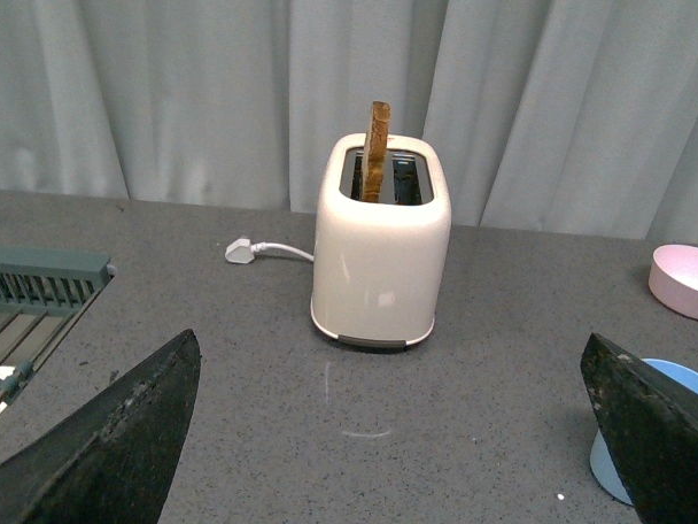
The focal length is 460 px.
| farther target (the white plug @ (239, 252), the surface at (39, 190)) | The surface at (39, 190). |
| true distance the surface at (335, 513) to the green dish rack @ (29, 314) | 47.6 cm. |
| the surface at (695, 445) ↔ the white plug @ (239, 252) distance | 57.0 cm. |
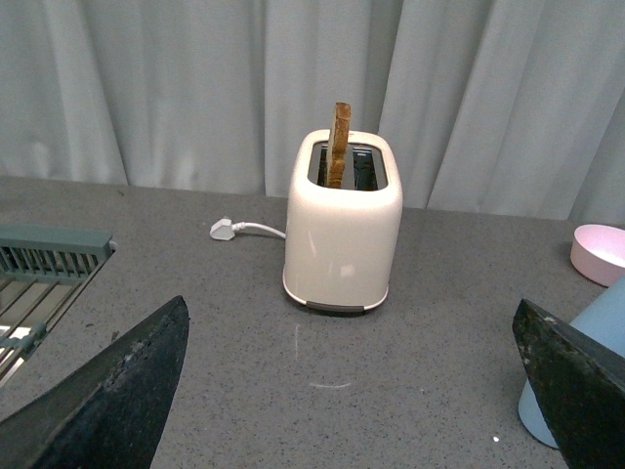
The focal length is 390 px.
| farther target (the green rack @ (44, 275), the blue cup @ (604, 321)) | The green rack. |
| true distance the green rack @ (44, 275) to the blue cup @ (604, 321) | 70.0 cm. |
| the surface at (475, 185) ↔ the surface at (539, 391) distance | 65.1 cm. |
